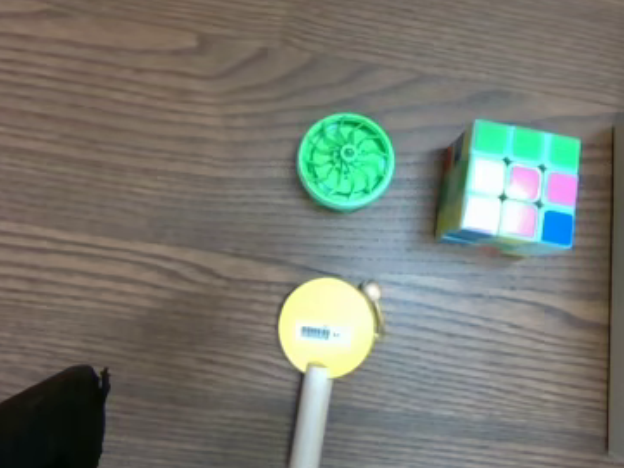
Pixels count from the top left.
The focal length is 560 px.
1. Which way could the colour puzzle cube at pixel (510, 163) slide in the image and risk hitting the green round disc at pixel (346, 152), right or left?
left
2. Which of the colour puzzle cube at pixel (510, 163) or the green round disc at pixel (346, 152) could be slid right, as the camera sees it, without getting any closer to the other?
the colour puzzle cube
